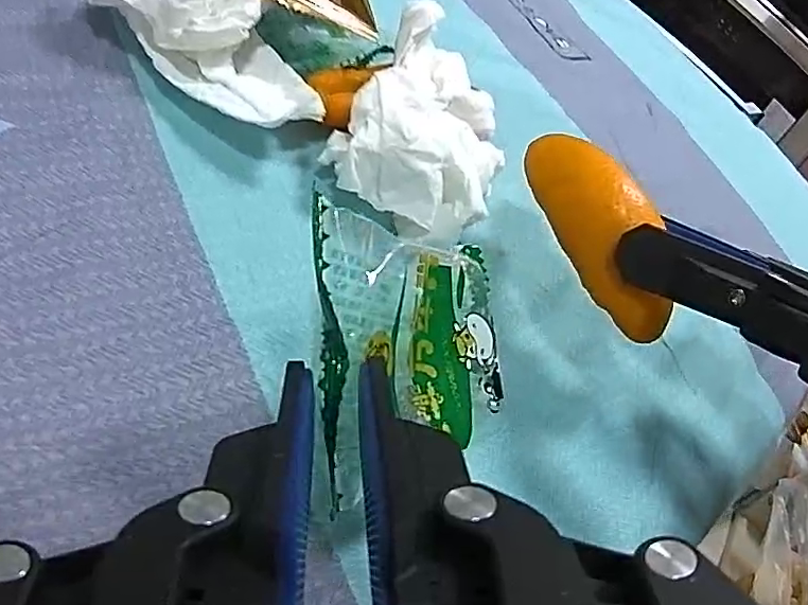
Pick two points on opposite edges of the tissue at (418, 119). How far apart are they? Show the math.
True size ≈ 5.7 cm
Endpoints: (361, 86), (501, 167)
Size in the image = sqrt((501 - 361)^2 + (167 - 86)^2) = 162 px
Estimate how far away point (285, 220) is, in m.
0.201
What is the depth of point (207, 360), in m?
0.155
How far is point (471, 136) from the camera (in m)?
0.227
